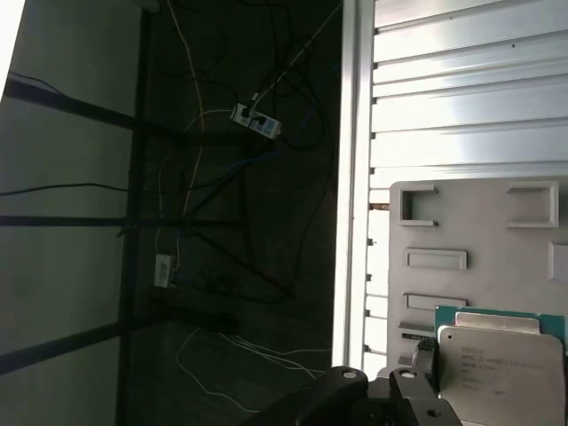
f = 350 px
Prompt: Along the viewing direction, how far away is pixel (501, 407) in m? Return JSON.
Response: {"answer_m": 0.12}

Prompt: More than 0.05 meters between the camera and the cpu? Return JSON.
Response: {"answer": true}

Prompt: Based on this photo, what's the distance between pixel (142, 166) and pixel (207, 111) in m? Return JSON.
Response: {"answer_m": 0.39}

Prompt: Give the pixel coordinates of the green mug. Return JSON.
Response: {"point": null}

